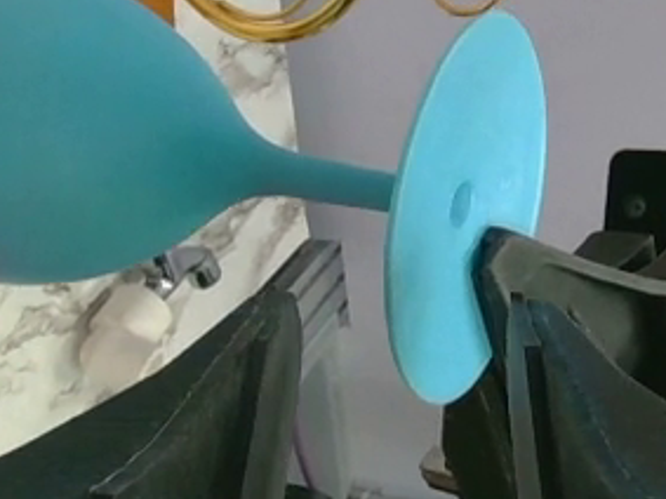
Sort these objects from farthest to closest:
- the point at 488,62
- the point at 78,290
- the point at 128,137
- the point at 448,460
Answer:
1. the point at 78,290
2. the point at 448,460
3. the point at 128,137
4. the point at 488,62

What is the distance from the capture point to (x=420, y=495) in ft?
3.104

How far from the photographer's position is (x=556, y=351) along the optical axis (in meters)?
0.112

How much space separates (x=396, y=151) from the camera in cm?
76.6

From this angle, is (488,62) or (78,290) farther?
(78,290)

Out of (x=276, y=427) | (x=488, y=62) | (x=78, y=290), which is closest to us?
(x=276, y=427)

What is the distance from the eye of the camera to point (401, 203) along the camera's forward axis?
5.91 inches

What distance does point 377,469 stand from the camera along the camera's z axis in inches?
37.47

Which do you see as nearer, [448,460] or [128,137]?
[128,137]

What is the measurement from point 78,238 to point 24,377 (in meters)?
0.333

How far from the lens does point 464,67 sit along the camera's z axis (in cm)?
15.7

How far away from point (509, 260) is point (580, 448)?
0.102 meters

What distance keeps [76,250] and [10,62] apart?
4.2cm

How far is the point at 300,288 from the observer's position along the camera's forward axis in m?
0.791

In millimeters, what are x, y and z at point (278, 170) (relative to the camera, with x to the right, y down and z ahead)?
(-11, -17, 195)

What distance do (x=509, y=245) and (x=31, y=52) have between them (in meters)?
0.107

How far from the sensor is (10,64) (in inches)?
7.78

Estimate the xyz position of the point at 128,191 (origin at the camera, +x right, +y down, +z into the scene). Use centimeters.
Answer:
(-4.2, -1.2, 19.9)

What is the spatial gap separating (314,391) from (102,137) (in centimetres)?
67.2

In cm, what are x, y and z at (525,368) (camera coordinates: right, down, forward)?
(2.8, 1.7, 13.1)

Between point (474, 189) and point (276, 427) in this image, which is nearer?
point (276, 427)

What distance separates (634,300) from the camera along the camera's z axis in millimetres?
232

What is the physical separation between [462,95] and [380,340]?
2.404 ft
